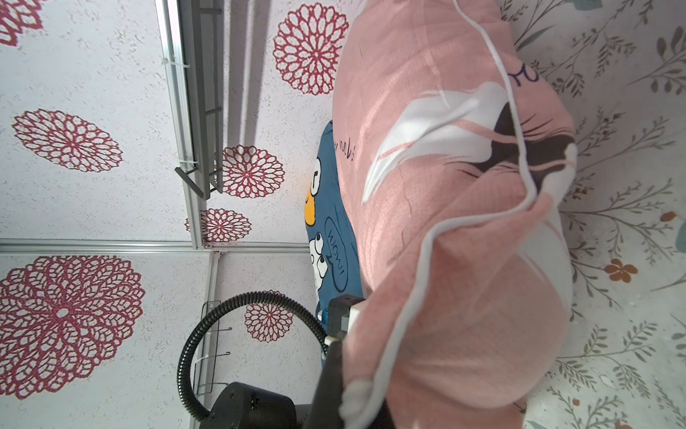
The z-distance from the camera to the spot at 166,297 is 0.90 m.
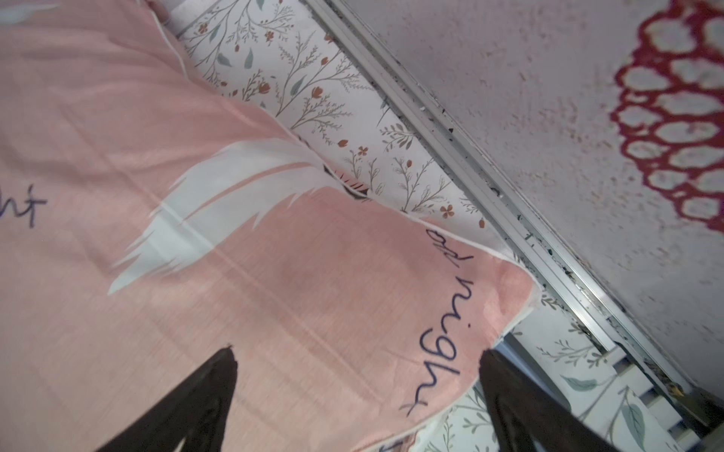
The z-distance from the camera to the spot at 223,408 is 0.09 m.
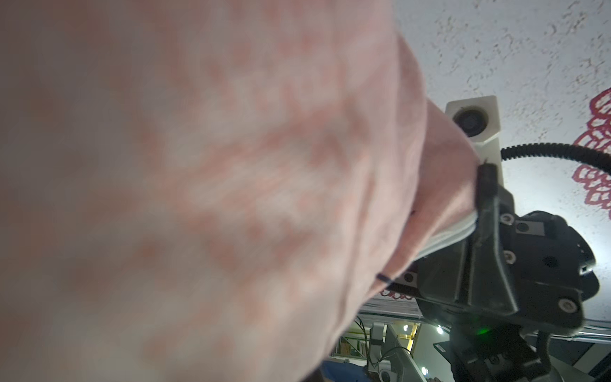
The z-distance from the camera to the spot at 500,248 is 0.11 m.
